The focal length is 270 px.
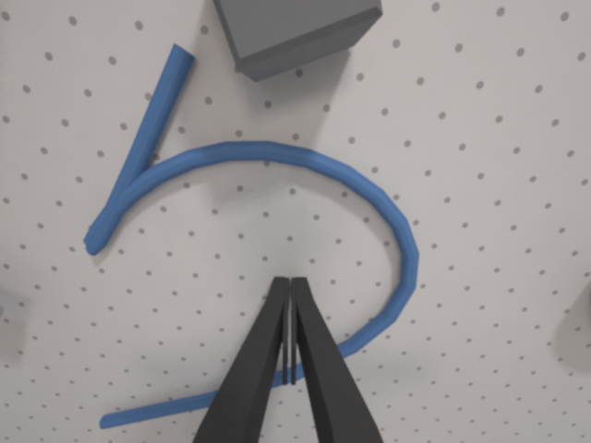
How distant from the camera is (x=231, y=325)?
0.408 ft

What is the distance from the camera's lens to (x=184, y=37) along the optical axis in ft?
0.27

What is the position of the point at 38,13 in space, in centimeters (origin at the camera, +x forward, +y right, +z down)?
(8.0, -7.6, -6.1)

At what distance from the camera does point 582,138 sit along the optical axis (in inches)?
3.69

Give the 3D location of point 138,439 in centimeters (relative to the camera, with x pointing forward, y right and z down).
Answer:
(15.6, -9.0, 12.6)

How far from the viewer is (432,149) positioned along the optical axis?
95 millimetres

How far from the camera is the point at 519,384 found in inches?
5.51

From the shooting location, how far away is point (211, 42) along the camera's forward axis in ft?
0.27

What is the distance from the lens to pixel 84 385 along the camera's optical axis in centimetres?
13.9

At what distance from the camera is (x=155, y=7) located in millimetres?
79

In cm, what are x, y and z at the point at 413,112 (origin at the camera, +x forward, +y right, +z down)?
(9.0, 3.9, -3.6)

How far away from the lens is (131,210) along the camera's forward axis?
10.3 cm
